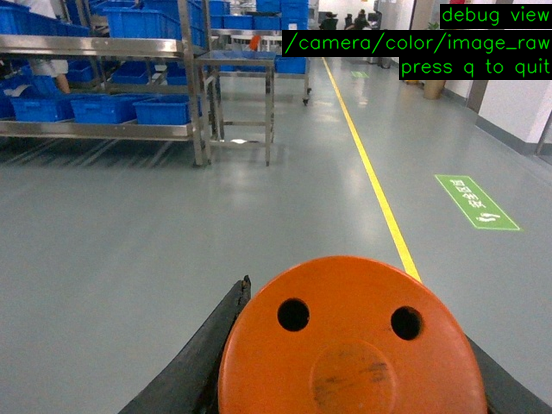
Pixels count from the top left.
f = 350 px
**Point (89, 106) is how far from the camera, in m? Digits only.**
2.428

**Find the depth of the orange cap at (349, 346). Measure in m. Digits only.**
0.064

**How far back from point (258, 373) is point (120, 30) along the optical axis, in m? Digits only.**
2.064

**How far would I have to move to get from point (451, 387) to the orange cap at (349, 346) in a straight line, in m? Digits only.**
0.019

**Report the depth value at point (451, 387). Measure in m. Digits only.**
0.062

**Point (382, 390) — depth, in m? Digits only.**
0.062

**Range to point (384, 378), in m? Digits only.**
0.063

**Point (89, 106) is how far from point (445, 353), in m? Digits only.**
2.855

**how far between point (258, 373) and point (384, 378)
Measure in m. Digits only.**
0.023

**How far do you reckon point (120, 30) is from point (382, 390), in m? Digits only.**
2.585

